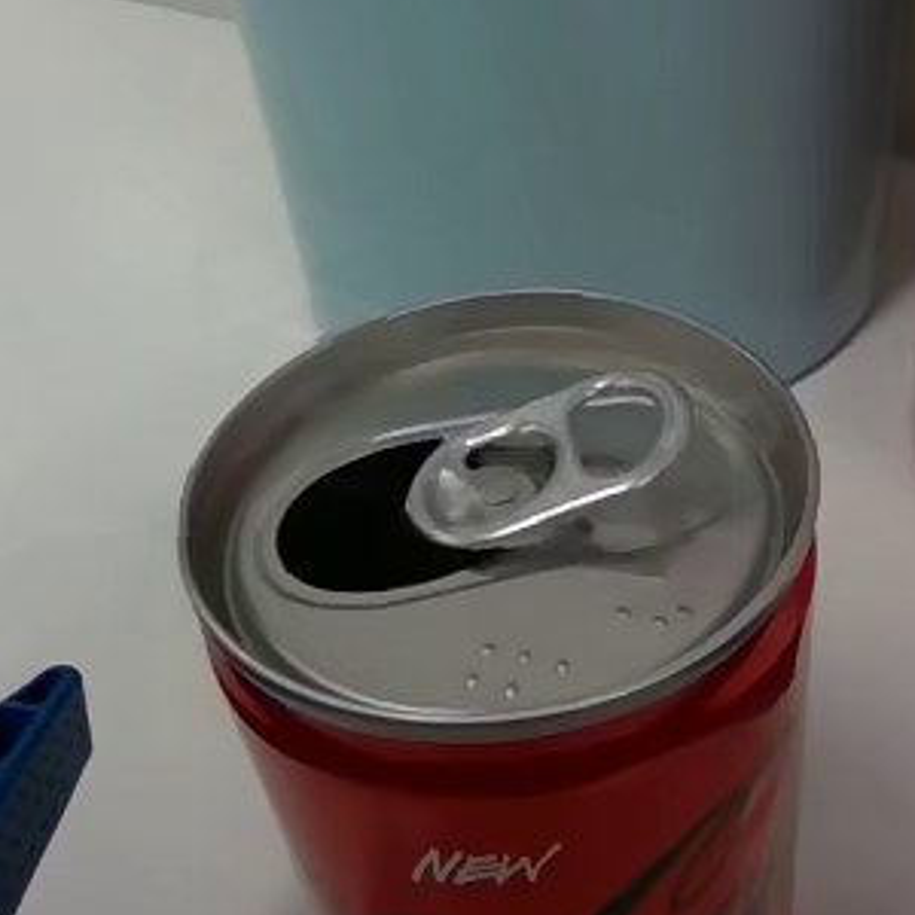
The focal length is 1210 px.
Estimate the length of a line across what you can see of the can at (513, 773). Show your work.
Real size ≈ 4.7 cm
Edges: (254, 755), (795, 793)
Apparent size = sqrt((795 - 254)^2 + (793 - 755)^2) = 542 px
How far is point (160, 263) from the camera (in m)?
0.342
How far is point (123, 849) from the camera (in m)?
0.190
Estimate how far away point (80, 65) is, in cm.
48.0
